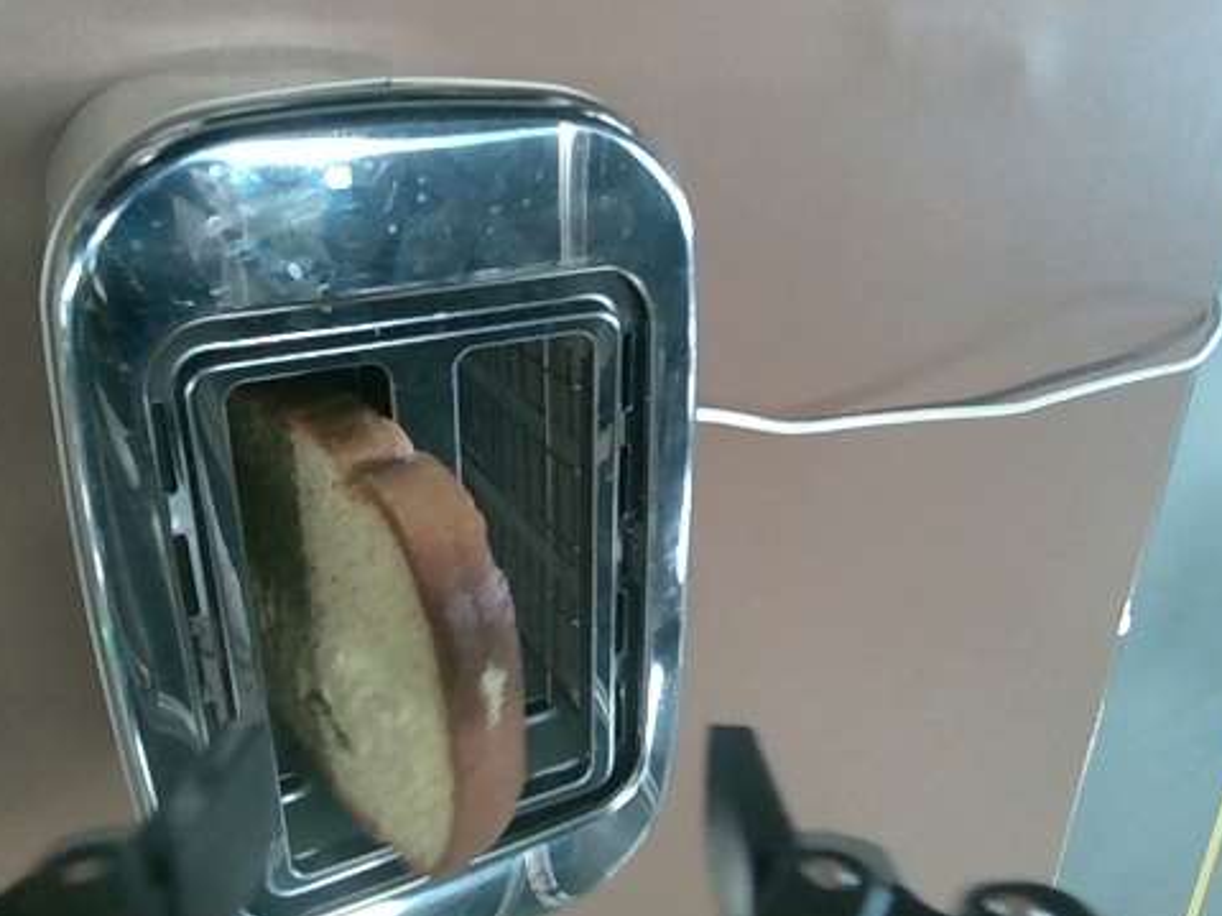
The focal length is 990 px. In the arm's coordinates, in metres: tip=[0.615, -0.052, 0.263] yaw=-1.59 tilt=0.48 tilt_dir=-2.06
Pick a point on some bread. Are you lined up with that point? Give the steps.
Bread: at (378, 583)
Where the gripper would land: (436, 670)
Offset right in the picture ≈ -0.005 m
Offset up in the picture ≈ 0.011 m
Picture right, in the arm's axes = (cos(yaw), sin(yaw)) = (cos(-1.59), sin(-1.59)) = (-0.019, -1.000)
Picture up, in the arm's axes = (-sin(yaw), cos(yaw)) = (1.000, -0.019)
Move = offset right · picture right + offset up · picture up = -0.005 · (-0.019, -1.000) + 0.011 · (1.000, -0.019) = (0.011, 0.005) m
Target = tip + move = (0.615, -0.052) + (0.011, 0.005) = (0.626, -0.047) m
Distance to move = √(0.011² + 0.005²) = 0.012 m
Lined up (within 0.02 m)? 0.012 < 0.02, so yes
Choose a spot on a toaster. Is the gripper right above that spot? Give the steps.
Toaster: at (457, 251)
Where the gripper would land: (436, 670)
Offset right in the picture ≈ 0.026 m
Offset up in the picture ≈ 0.072 m
Picture right, in the arm's axes = (cos(yaw), sin(yaw)) = (cos(-1.59), sin(-1.59)) = (-0.019, -1.000)
Picture up, in the arm's axes = (-sin(yaw), cos(yaw)) = (1.000, -0.019)
Move = offset right · picture right + offset up · picture up = 0.026 · (-0.019, -1.000) + 0.072 · (1.000, -0.019) = (0.072, -0.027) m
Target = tip + move = (0.615, -0.052) + (0.072, -0.027) = (0.687, -0.079) m
Distance to move = √(0.072² + (-0.027)²) = 0.077 m
Lined up (within 0.02 m)? 0.077 ≥ 0.02, so no
